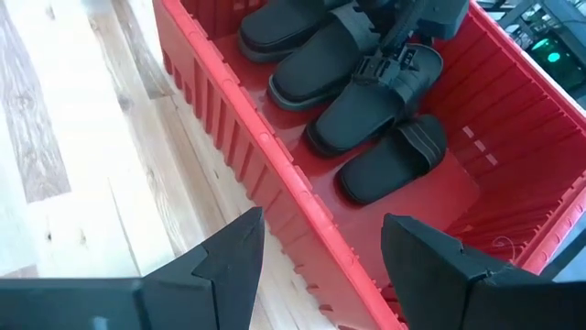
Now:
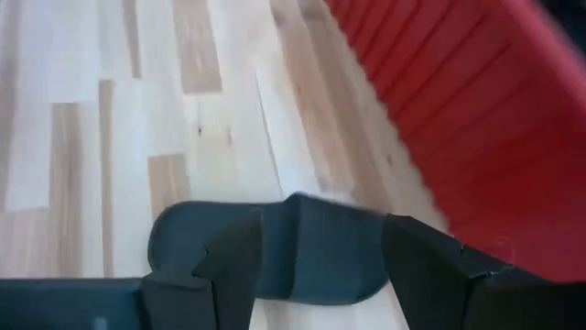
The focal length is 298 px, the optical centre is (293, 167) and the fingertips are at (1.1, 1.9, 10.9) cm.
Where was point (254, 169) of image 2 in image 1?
[110, 258]
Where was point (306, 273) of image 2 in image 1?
out of view
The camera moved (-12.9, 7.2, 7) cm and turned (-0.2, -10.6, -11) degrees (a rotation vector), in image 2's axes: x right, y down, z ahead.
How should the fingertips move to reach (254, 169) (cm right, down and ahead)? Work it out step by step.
Same point in image 1: (110, 258)
Lens distortion: small
Without the rotation = (110, 258) rotated by (0.2, 10.6, 11) degrees = (167, 220)
Disparity in x = 167 - 254 = -87 px
Pixels from centre = 167 - 293 = -126 px
Depth = (focal length · move right - pixels from centre · move ahead) / disparity = (298 · (-12.9) - (-126) · 7) / (-87) = (-3844.2 - (-882)) / (-87) = -2962.2 / (-87) = 34.0 cm
Right of the camera = (x - centre x) · depth / focal length = (254 - 293) · 34.0 / 298 = -4.4 cm
Down from the camera = (y - centre y) · depth / focal length = (169 - 167) · 34.0 / 298 = 0.2 cm
From the fingertips = (right, down, depth) - fingertips = (-4.4, 0.2, 34.0) - (1.1, 1.9, 10.9) = (-5.5, -1.7, 23.1) cm
Between the fingers? no
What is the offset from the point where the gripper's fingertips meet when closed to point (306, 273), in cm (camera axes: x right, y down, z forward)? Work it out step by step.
Same point in image 1: out of view, so can't triangulate
Depth ≈ 24.9 cm
Right of the camera = (x - centre x) · depth / focal length = (306 - 293) · 24.9 / 298 = 1.1 cm
Down from the camera = (y - centre y) · depth / focal length = (273 - 167) · 24.9 / 298 = 8.9 cm
From the fingertips = (right, down, depth) - fingertips = (1.1, 8.9, 24.9) - (1.1, 1.9, 10.9) = (0.0, 7.0, 14.0) cm
Between the fingers? no
